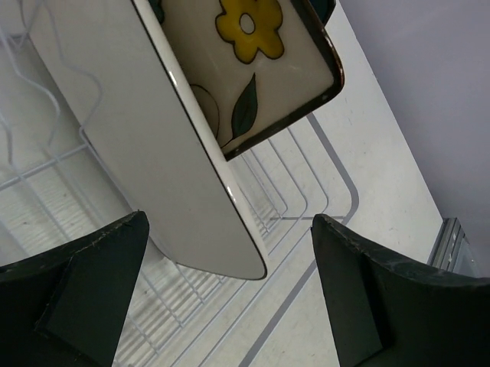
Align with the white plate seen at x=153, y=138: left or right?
Left.

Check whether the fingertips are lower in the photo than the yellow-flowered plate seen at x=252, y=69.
Yes.

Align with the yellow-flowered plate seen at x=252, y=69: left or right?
Right.

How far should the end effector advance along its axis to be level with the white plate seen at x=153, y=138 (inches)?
2.8 in.

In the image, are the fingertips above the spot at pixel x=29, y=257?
Yes.

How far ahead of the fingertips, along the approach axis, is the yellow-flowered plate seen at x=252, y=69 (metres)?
0.090 m.

